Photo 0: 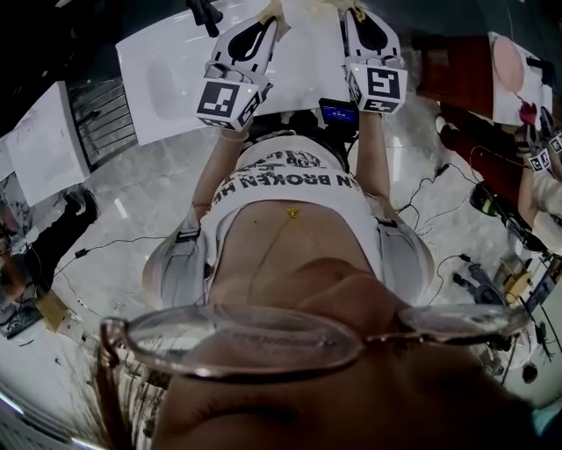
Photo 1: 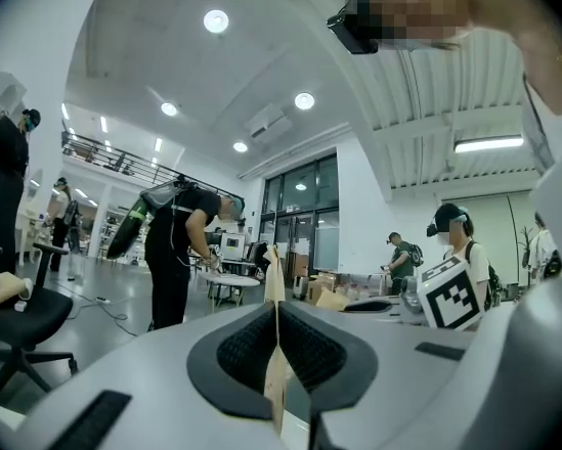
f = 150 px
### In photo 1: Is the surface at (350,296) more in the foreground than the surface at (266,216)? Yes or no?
yes

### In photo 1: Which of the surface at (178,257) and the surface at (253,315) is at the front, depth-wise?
Pretty sure it's the surface at (253,315).

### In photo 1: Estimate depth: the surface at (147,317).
Around 119.3 centimetres.

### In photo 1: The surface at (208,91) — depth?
Roughly 363.4 centimetres.

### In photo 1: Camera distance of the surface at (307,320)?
The camera is 8.1 centimetres from the surface at (307,320).

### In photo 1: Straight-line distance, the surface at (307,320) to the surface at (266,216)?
The distance is about 585.4 centimetres.

